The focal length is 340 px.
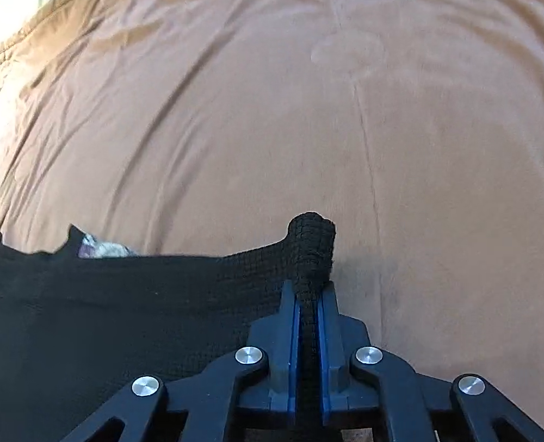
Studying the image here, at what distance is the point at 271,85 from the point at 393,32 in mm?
102

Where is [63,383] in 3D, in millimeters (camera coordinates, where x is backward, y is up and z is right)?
(-168, -102, -133)

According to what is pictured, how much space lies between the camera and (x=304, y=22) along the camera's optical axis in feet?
0.831

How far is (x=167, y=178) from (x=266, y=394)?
179 mm

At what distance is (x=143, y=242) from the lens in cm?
20.5

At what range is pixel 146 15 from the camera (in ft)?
1.236

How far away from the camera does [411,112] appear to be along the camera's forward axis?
0.182m

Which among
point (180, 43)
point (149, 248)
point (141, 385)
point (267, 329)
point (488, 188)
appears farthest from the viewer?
point (180, 43)

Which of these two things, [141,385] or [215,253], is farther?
[215,253]

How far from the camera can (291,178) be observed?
0.188m

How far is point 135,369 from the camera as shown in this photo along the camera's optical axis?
0.157 m

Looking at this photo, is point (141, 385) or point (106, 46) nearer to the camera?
point (141, 385)

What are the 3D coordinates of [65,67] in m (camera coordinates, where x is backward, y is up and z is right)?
(-0.415, 0.227, -0.323)

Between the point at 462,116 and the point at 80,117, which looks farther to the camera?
the point at 80,117

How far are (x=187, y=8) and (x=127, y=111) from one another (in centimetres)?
15.8

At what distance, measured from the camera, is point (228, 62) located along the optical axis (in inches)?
10.32

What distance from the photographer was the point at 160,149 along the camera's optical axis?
9.46 inches

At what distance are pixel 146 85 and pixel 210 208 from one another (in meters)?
0.175

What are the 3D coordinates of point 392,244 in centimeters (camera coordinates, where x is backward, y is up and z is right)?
(-15.2, -1.1, 5.6)

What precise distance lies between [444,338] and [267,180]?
0.125 m

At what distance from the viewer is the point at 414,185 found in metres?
0.161

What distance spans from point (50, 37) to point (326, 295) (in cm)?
67.3

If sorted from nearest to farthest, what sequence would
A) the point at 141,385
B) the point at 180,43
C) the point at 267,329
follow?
the point at 141,385 < the point at 267,329 < the point at 180,43
